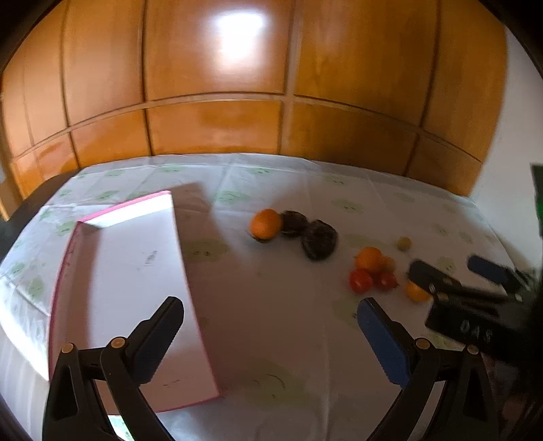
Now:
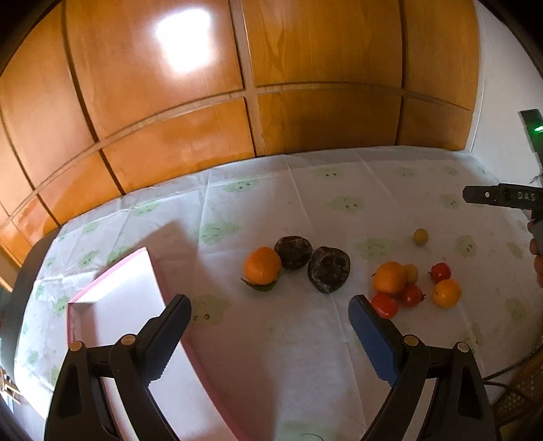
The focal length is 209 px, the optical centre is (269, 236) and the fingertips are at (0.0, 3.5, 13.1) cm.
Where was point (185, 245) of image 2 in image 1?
[202, 201]
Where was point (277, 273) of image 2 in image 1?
[276, 232]
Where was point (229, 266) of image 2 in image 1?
[236, 222]
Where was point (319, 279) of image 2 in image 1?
[309, 246]
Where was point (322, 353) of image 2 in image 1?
[301, 304]
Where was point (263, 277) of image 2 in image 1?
[264, 231]
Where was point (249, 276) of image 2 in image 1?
[253, 228]
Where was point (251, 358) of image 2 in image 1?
[237, 293]
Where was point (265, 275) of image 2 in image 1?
[267, 229]
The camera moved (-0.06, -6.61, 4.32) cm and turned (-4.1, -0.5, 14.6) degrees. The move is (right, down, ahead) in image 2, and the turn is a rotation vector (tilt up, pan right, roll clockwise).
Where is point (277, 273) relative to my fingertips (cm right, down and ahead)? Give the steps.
Same point in image 1: (276, 232)
Lens distortion: small
With the camera's turn undone = (276, 232) rotated by (4.1, 0.5, -14.6) degrees = (275, 215)
Shift in y = 215 - 273 = -58 px
Pixels from centre = 215 - 236 = -21 px
Depth = (focal length * move down - pixels from centre * move ahead) / shift = (209 * (-6.61) - (-21) * 4.32) / (-58) = (-1381.49 - (-90.72)) / (-58) = -1290.77 / (-58) = 22.3 cm
Right of the camera = (x - centre x) * depth / focal length = (277 - 269) * 22.3 / 209 = 0.9 cm
Down from the camera = (y - centre y) * depth / focal length = (273 - 236) * 22.3 / 209 = 3.9 cm
Offset = (right, down, depth) - fingertips = (0.9, 3.9, 22.3) - (0.0, 3.5, 13.1) = (0.9, 0.4, 9.2) cm
Between the fingers? no
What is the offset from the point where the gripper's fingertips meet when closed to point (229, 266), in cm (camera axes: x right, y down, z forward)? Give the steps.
Same point in image 1: (236, 222)
Lens distortion: small
With the camera's turn undone = (236, 222) rotated by (4.1, 0.5, -14.6) degrees = (233, 216)
Shift in y = 216 - 266 = -50 px
Pixels from centre = 216 - 236 = -20 px
Depth = (focal length * move down - pixels from centre * move ahead) / shift = (209 * (-6.61) - (-20) * 4.32) / (-50) = (-1381.49 - (-86.4)) / (-50) = -1295.09 / (-50) = 25.9 cm
Right of the camera ≈ -5.1 cm
Down from the camera ≈ 3.8 cm
Offset = (right, down, depth) - fingertips = (-5.1, 3.8, 25.9) - (0.0, 3.5, 13.1) = (-5.1, 0.3, 12.8) cm
Between the fingers? no
